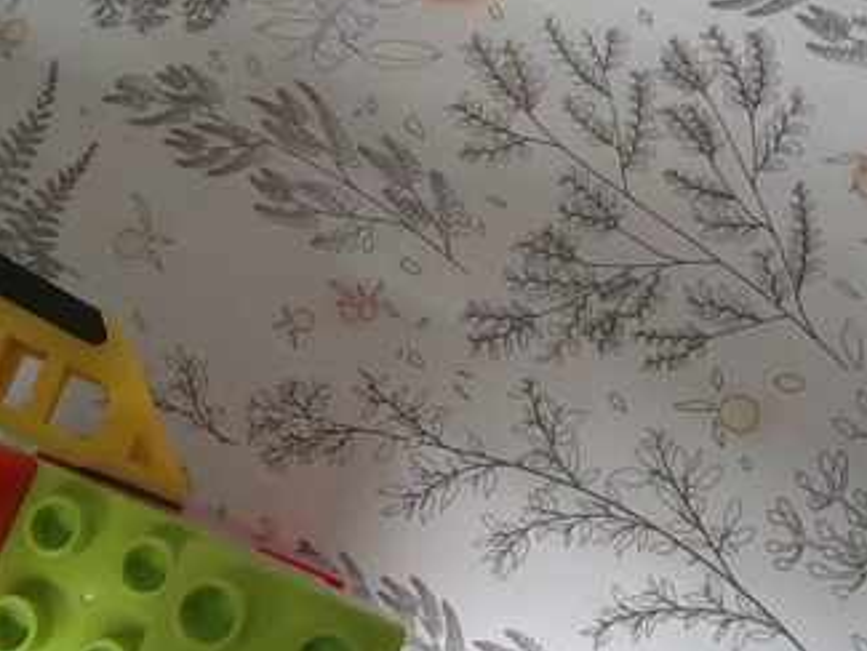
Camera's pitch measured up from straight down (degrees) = 11
